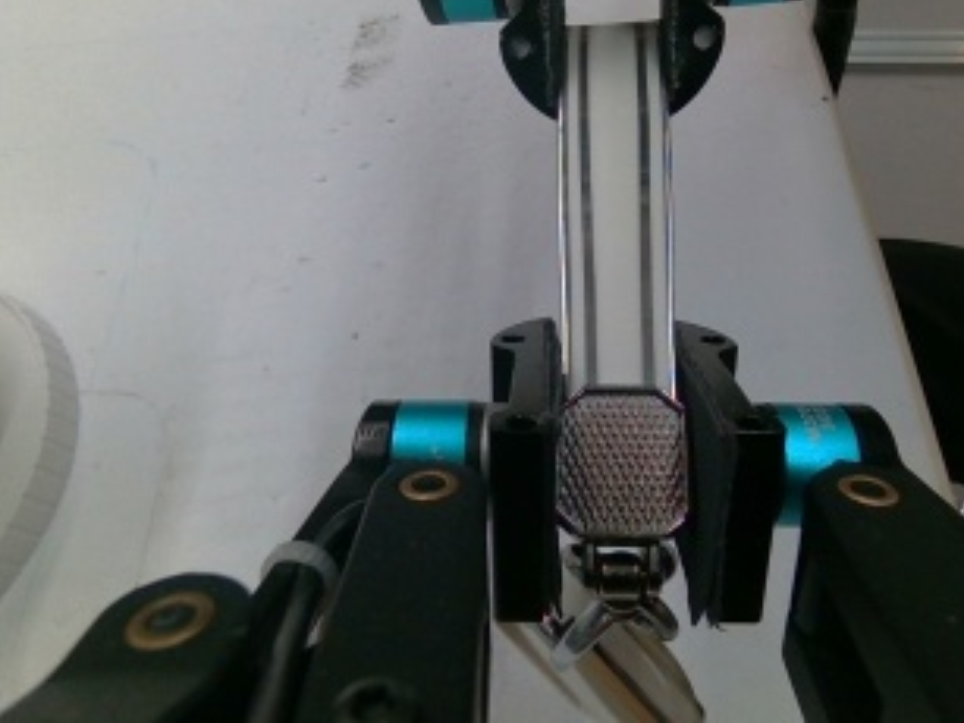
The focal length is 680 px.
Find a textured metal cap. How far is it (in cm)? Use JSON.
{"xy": [623, 457], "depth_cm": 8.9}
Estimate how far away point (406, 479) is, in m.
0.070
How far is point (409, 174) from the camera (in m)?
0.295
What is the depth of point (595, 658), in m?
0.091
